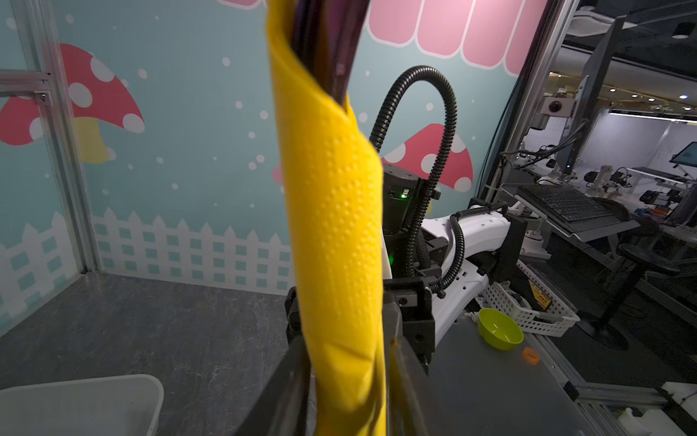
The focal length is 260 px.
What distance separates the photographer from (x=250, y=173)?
631 millimetres

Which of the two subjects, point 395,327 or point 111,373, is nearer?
point 395,327

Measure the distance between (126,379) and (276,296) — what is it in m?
0.340

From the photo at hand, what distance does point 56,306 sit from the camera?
57.3 centimetres

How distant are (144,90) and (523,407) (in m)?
1.044

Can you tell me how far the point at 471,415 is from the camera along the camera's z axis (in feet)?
1.768

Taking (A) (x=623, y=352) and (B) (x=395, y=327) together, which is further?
(A) (x=623, y=352)

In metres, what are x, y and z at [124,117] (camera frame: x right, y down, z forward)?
(-0.503, -0.212, 0.567)

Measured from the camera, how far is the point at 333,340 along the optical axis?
2.74 inches

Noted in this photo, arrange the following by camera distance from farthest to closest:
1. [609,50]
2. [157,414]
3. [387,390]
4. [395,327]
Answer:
[609,50], [157,414], [395,327], [387,390]

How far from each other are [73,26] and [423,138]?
0.760m

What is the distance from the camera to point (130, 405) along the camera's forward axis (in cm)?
43.7

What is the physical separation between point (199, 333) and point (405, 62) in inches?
28.42

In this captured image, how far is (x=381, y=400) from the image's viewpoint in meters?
0.081

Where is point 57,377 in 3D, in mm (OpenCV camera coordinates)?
(-509, 259, 463)

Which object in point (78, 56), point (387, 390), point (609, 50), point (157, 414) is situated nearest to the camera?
point (387, 390)

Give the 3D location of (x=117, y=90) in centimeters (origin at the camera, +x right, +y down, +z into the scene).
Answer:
(-50.1, -25.8, 54.5)

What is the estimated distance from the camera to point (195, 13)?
0.493 m

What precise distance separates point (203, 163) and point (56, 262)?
1.375 ft

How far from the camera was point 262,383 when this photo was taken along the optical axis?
1.703ft

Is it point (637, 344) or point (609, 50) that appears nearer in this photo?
point (609, 50)

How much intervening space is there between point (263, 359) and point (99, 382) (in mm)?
259

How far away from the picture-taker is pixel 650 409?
62.5cm
